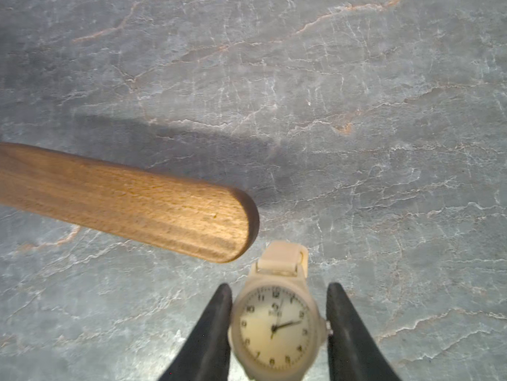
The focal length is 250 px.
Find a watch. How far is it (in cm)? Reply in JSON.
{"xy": [278, 322], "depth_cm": 7.5}
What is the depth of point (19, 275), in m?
0.270
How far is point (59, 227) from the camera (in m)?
0.278
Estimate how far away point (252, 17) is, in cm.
31.8
